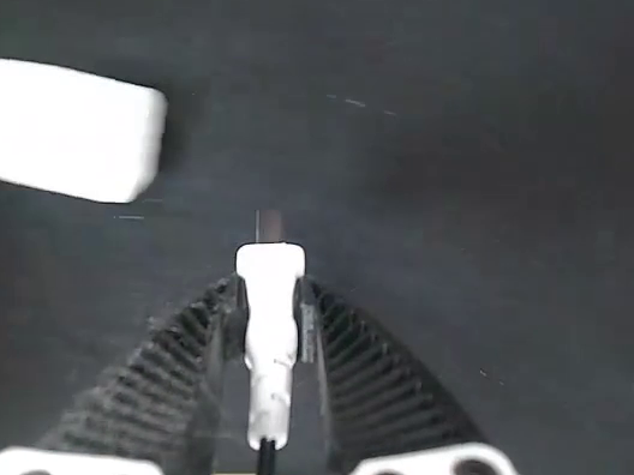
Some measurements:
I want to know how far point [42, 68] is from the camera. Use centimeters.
14.5
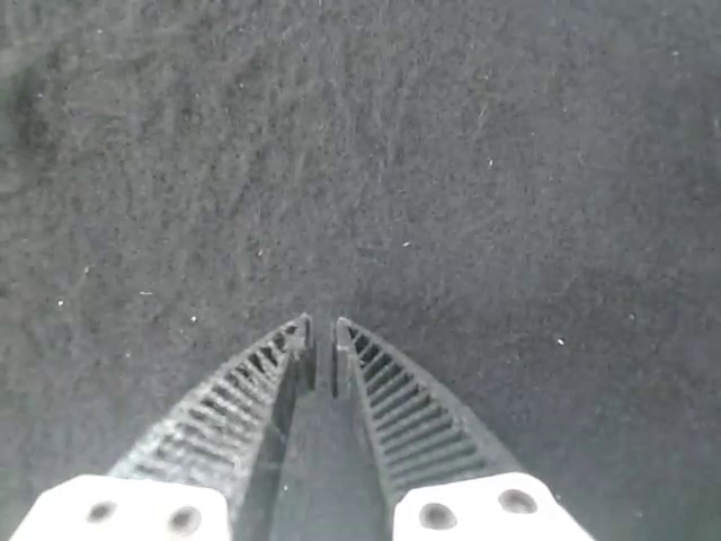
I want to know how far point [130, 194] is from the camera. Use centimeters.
14.0
